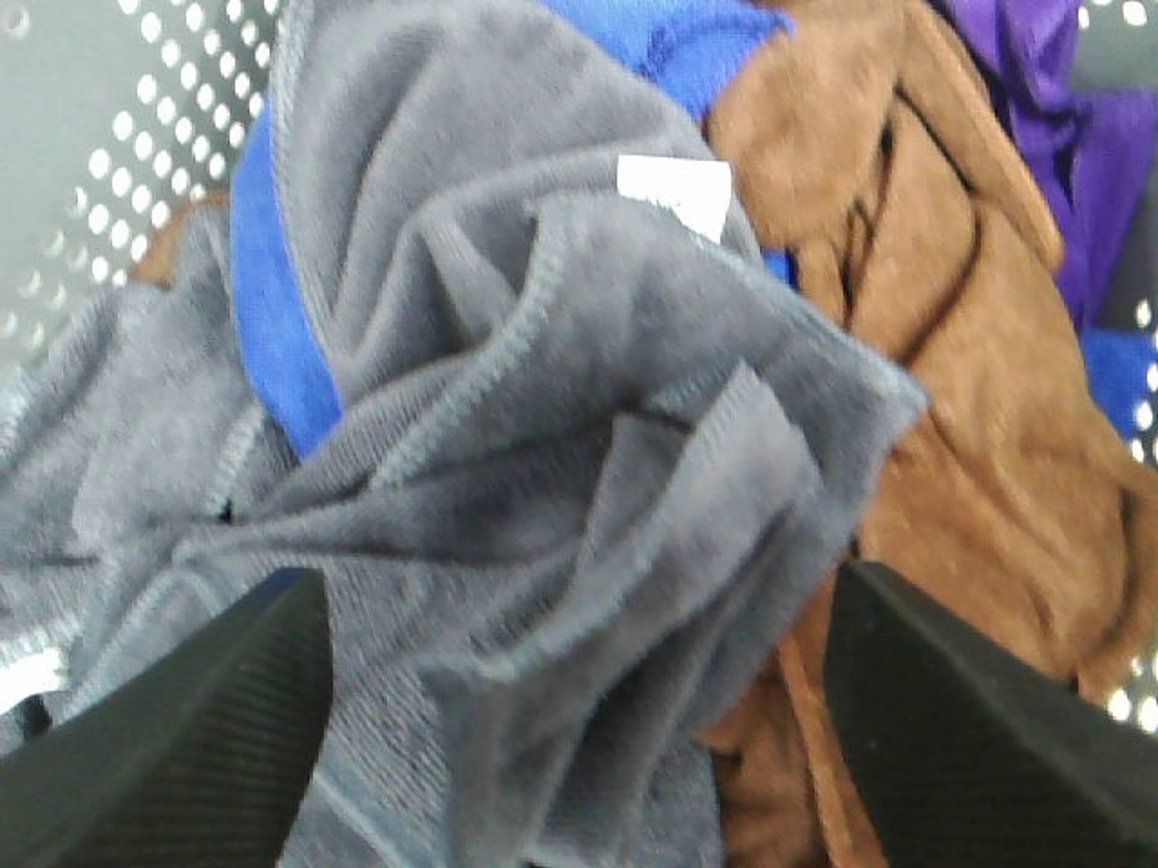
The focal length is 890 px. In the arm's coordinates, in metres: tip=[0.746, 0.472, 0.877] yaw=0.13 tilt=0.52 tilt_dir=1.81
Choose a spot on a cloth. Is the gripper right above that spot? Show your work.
Cloth: pixel (597, 465)
Spot straight below the gripper: (575, 629)
Gap right in the picture ≈ 0.002 m
Gap up in the picture ≈ 0.028 m
Picture right, in the arm's axes = (cos(yaw), sin(yaw)) = (cos(0.13), sin(0.13)) = (0.992, 0.130)
Picture up, in the arm's axes = (-sin(yaw), cos(yaw)) = (-0.130, 0.992)
Move = gap right * picture right + gap up * picture up = 0.002 * (0.992, 0.130) + 0.028 * (-0.130, 0.992) = (-0.002, 0.028) m
Goal = tip + move = (0.746, 0.472) + (-0.002, 0.028) = (0.744, 0.500) m
Distance to move = sqrt((-0.002)^2 + 0.028^2) = 0.028 m
Lined up (within 0.02 m)? 0.028 >= 0.02, so no
